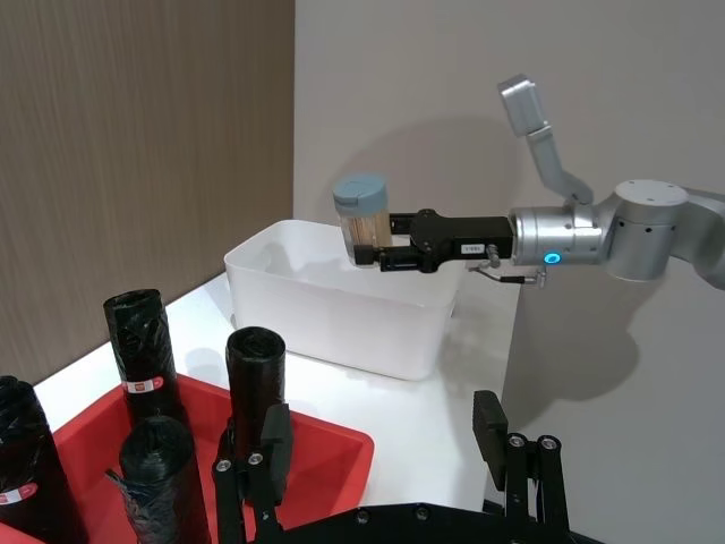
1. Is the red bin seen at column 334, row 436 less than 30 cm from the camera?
no
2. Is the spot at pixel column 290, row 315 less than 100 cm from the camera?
yes
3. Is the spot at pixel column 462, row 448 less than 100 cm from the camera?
yes
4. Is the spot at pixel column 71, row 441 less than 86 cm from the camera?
yes
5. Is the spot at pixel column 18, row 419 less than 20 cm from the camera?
no
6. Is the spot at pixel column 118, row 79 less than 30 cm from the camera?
no
